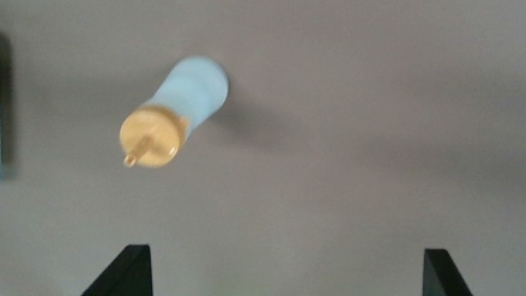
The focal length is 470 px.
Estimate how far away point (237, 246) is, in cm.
62.6
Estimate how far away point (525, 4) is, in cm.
51.4
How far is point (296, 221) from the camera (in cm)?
61.1
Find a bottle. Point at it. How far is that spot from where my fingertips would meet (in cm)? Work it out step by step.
Where the fingertips would meet: pixel (291, 258), depth ≈ 16.4 cm
Bottle: pixel (155, 132), depth ≈ 40.0 cm
Ahead = object depth - fingertip depth = 40.0 - 16.4 = 23.6 cm
Right of the fingertips ≈ -13.3 cm
Down from the fingertips ≈ -2.3 cm
Total distance = √(ahead² + right² + down²) = √(23.6² + (-13.3)² + (-2.3)²) = 27.2 cm
